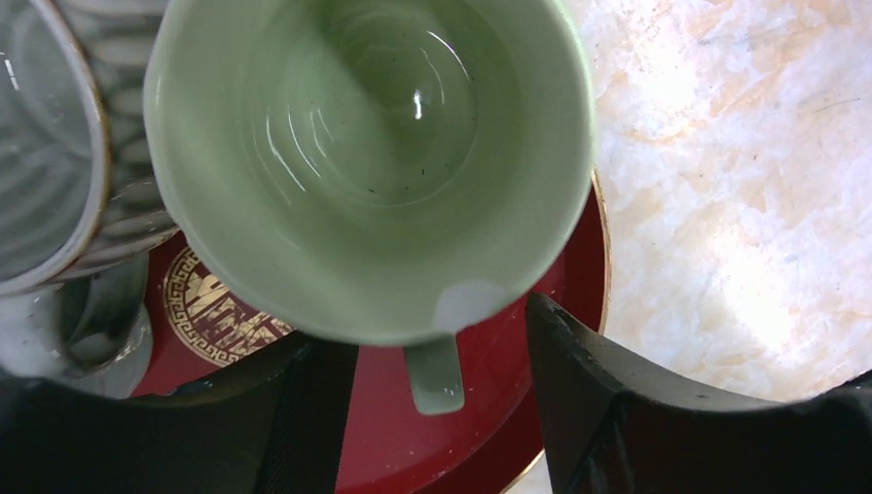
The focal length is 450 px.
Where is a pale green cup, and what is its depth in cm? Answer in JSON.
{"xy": [370, 154], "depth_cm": 12.4}
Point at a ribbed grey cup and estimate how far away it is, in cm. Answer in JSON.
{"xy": [62, 134], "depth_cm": 15.2}
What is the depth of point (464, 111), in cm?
12.0
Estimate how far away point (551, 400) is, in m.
0.115
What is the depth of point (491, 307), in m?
0.096
